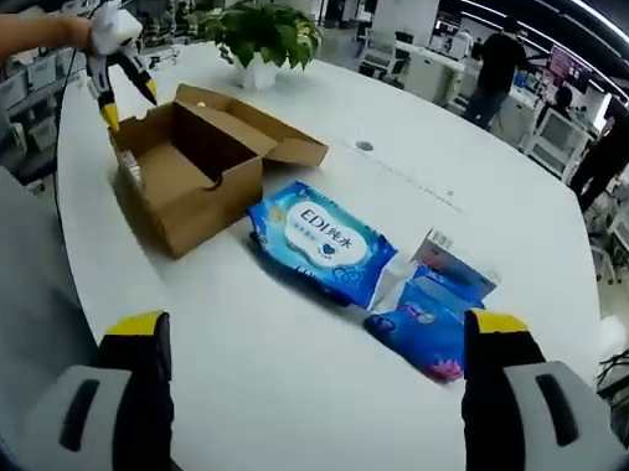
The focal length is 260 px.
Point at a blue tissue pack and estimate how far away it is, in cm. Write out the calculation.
Pixel: (305, 231)
Opposite edges: (260, 203), (378, 278)
Size in the image = sqrt((378 - 260)**2 + (278 - 203)**2) = 140 px
Physical size ~ 17.0 cm
Distance from the camera = focal length * physical size / size in the image = 260 * 17.0 / 140 = 31.6 cm
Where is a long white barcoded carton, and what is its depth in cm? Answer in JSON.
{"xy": [437, 252], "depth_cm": 29.4}
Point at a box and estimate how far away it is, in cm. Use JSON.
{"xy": [200, 146], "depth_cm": 43.2}
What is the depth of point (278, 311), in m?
0.272
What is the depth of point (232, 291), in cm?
28.1
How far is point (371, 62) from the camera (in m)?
3.003
